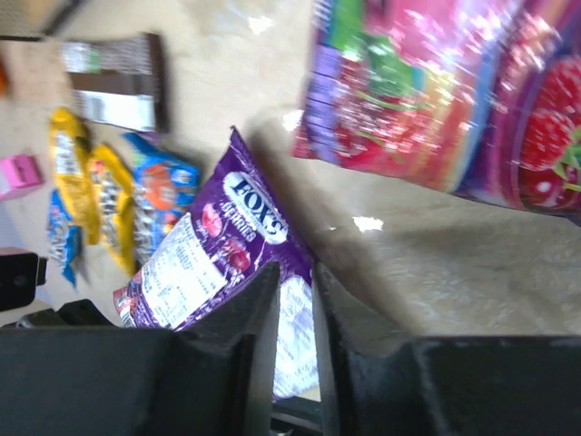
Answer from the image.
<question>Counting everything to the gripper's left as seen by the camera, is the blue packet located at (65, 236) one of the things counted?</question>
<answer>yes</answer>
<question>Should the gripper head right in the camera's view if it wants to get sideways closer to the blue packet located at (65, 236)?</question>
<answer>no</answer>
